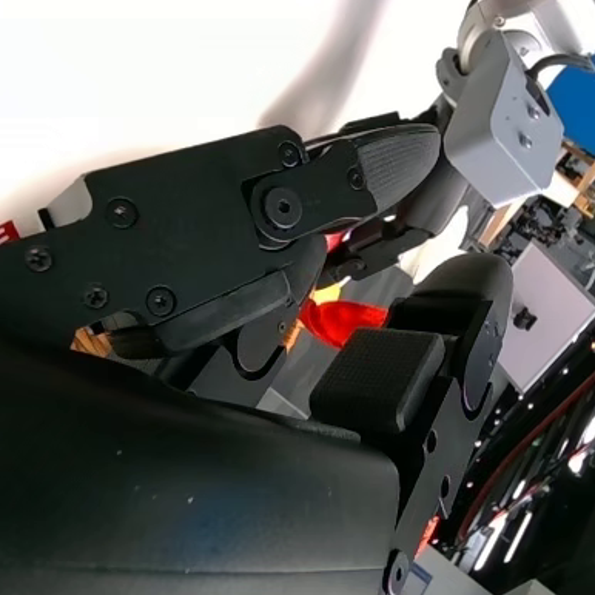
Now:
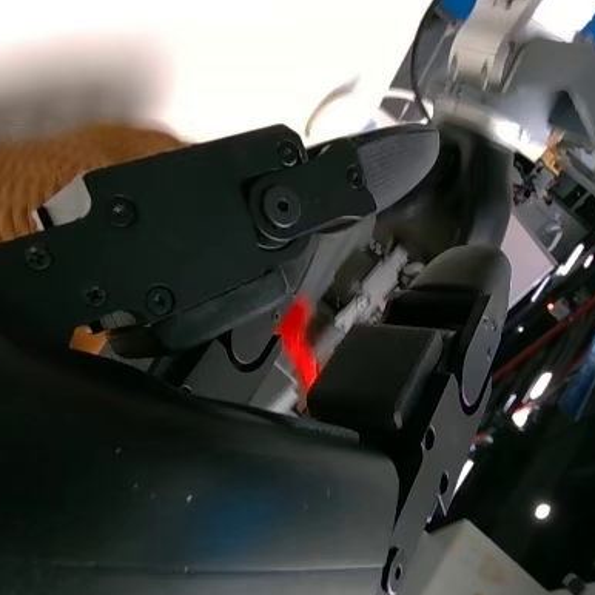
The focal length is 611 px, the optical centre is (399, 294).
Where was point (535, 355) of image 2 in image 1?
[584, 396]
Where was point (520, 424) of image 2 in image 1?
[576, 470]
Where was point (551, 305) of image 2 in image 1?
[594, 344]
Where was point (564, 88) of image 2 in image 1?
moved
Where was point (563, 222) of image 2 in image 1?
out of view
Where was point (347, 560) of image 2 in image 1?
on the gripper
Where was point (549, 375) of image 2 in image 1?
out of view
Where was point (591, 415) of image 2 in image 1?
out of view
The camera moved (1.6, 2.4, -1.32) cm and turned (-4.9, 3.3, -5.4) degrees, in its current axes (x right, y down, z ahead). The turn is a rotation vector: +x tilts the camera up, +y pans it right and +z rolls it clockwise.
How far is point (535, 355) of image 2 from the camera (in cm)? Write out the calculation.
Same point in image 1: (584, 396)
Lens distortion: small
Without the rotation = (584, 396) rotated by (4.9, -3.3, 5.4) degrees = (537, 357)
Parallax in x = 537 − 535 = 2 px, too small to triangulate
Estimated depth ≈ 494.6 cm
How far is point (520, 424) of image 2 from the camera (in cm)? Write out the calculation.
Same point in image 1: (576, 470)
Lens distortion: small
Without the rotation = (576, 470) rotated by (4.9, -3.3, 5.4) degrees = (521, 426)
Parallax in y = 426 − 424 = 2 px, too small to triangulate
Estimated depth ≈ 460.7 cm
